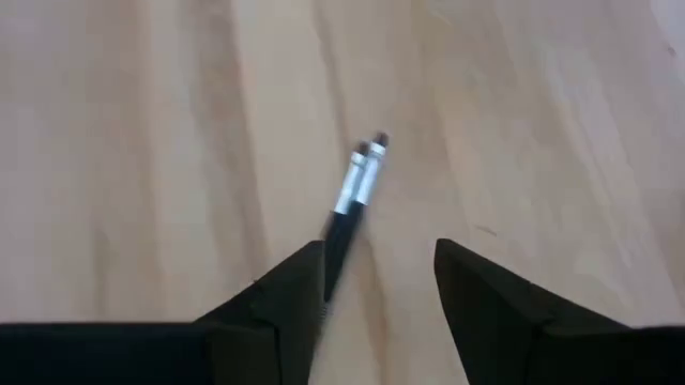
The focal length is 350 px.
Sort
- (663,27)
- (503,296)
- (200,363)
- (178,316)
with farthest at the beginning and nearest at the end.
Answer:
(663,27) > (178,316) > (503,296) > (200,363)

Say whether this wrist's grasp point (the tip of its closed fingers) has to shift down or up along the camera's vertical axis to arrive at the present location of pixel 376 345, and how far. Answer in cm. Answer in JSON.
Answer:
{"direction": "down", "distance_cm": 4.8}

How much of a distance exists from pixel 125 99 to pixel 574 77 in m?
0.233

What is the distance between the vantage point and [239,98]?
0.173m

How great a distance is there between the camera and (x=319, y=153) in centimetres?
16.9

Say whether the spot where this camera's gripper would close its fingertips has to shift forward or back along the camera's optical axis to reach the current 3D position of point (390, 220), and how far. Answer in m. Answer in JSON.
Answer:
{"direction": "forward", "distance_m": 0.054}

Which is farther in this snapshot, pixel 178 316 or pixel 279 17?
pixel 279 17

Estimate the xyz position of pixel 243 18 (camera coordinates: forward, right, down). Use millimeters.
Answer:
(182, -53, -92)

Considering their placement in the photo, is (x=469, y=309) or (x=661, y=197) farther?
(x=661, y=197)

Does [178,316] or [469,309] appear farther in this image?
[178,316]

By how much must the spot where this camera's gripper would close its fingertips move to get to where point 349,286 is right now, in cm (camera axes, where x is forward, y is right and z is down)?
(4.7, -0.8, 2.3)

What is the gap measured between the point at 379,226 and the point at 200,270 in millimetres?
83

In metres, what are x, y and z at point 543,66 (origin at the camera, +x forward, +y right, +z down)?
(0.186, 0.108, -0.068)

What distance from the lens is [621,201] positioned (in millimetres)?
172

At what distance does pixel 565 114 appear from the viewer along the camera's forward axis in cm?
18.0

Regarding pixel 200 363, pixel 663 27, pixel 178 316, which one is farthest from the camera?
pixel 663 27

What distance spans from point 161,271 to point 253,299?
0.108 m

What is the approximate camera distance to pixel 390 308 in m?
0.155

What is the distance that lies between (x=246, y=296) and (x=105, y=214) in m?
0.127

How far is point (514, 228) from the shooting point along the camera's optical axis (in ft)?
0.544

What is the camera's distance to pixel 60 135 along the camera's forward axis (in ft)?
0.538

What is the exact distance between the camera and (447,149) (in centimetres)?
17.3

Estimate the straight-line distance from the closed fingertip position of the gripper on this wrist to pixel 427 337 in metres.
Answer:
0.068

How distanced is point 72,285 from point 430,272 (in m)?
0.159

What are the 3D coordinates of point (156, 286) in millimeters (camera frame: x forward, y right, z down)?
(152, -83, 41)

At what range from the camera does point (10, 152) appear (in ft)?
0.528

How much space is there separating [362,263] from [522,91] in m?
0.124
